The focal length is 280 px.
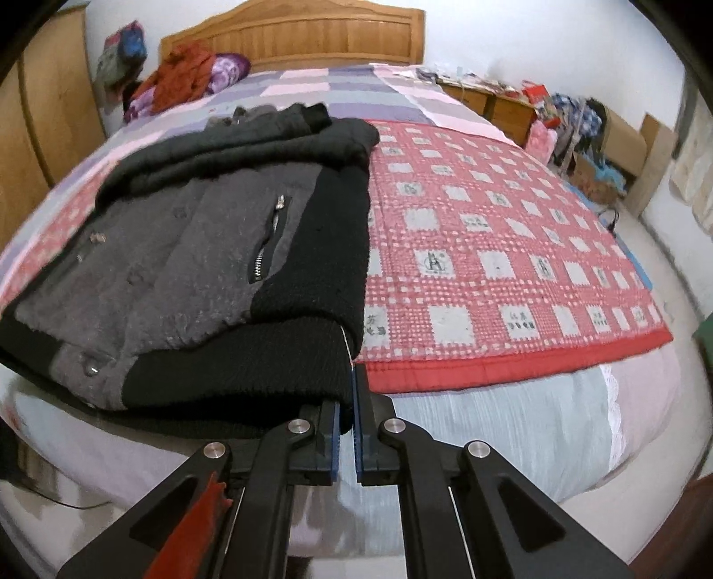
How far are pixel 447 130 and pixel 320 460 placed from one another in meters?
0.75

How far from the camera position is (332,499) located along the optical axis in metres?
0.14

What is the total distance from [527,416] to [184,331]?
271mm

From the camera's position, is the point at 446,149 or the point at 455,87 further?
the point at 455,87

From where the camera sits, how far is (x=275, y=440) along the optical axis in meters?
0.07

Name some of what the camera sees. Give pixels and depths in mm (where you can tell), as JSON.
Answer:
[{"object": "wooden headboard", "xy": [311, 35]}, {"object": "checked blanket", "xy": [490, 248], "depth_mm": 281}, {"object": "jacket", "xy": [177, 267], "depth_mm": 217}]

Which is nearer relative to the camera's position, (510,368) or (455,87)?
(510,368)

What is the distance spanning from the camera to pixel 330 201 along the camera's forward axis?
273mm

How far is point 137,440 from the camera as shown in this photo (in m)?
0.15

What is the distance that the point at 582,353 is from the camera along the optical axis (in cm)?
20.4

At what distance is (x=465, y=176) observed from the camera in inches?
15.51

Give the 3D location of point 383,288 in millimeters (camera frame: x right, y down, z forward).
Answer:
(31, -12, 243)

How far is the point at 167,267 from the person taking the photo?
0.22 metres

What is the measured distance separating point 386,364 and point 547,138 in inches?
88.87

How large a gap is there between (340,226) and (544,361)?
0.23 metres

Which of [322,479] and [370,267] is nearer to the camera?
[322,479]

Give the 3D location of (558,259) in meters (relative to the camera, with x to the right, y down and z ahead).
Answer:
(0.281, -0.057, 0.286)

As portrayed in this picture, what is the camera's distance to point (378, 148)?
0.44m
